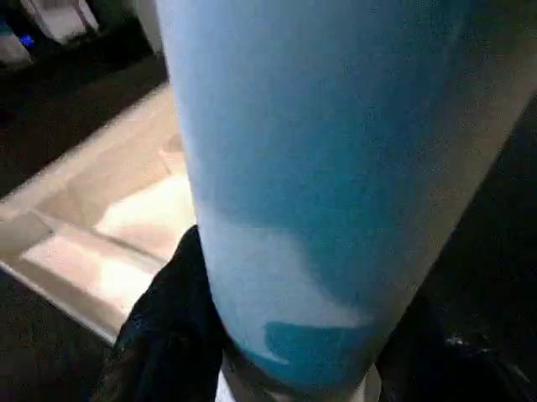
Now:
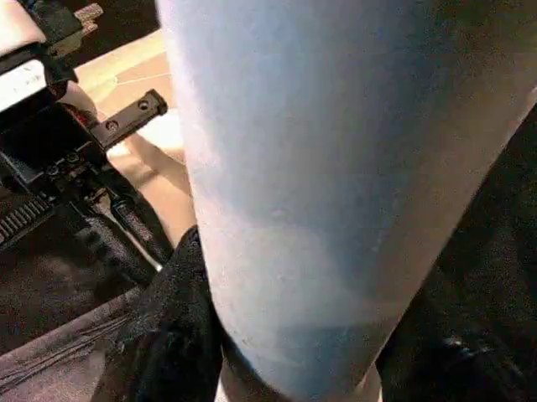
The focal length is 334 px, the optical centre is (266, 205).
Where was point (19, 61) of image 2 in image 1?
out of view
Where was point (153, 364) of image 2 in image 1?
on the gripper
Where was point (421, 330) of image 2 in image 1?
on the gripper
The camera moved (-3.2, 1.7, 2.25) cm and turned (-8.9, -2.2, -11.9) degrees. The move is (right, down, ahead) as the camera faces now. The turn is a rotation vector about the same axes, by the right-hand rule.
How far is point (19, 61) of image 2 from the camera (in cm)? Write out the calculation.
Match in image 1: out of view, so can't triangulate
Depth by eye ≈ 15.8 cm
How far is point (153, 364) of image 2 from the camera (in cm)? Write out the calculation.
Match in image 1: it moves with the camera, so can't triangulate
Depth by eye ≈ 5.8 cm
